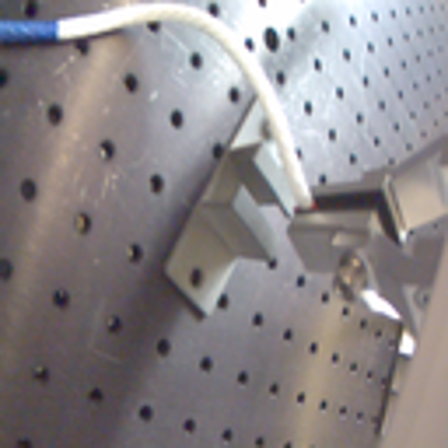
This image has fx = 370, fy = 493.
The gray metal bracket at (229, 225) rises 1.1 inches from the tabletop.
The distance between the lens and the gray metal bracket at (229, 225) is 6.3 inches.
